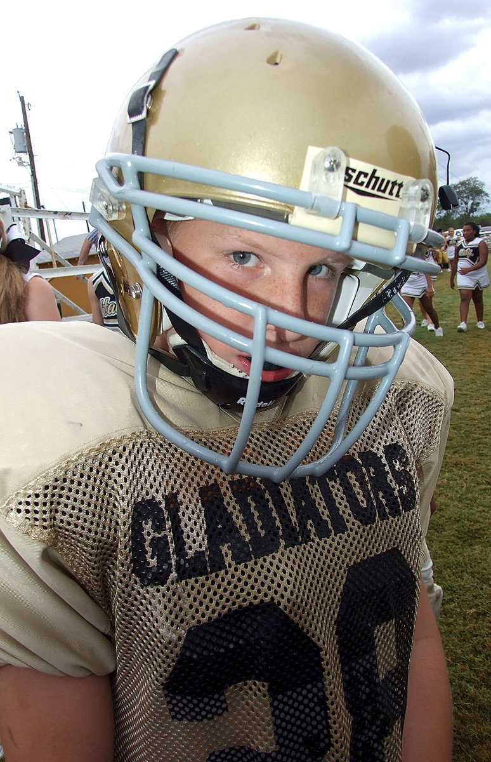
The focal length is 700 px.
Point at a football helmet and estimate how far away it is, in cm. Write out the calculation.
Position in the image: (281, 183)
Endpoints: (266, 472), (269, 19)
Span in pixels = sqrt((269 - 266)^2 + (472 - 19)^2) = 453 px
Real span: about 32.2 cm
Depth = focal length * real span / span in pixels = 700 * 32.2 / 453 = 49.8 cm
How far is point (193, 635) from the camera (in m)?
0.480
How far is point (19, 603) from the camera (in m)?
0.447
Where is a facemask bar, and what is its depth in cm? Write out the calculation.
Position in the image: (255, 221)
Endpoints: (99, 172), (441, 239)
Span in pixels = sqrt((441 - 99)^2 + (239 - 172)^2) = 349 px
Real span: about 23.4 cm
Depth = focal length * real span / span in pixels = 700 * 23.4 / 349 = 46.9 cm
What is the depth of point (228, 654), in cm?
49.0
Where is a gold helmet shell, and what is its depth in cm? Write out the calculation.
Position in the image: (270, 117)
Endpoints: (108, 151), (403, 87)
Span in pixels = sqrt((403 - 108)^2 + (151 - 87)^2) = 302 px
Real span: about 21.5 cm
Depth = focal length * real span / span in pixels = 700 * 21.5 / 302 = 49.8 cm
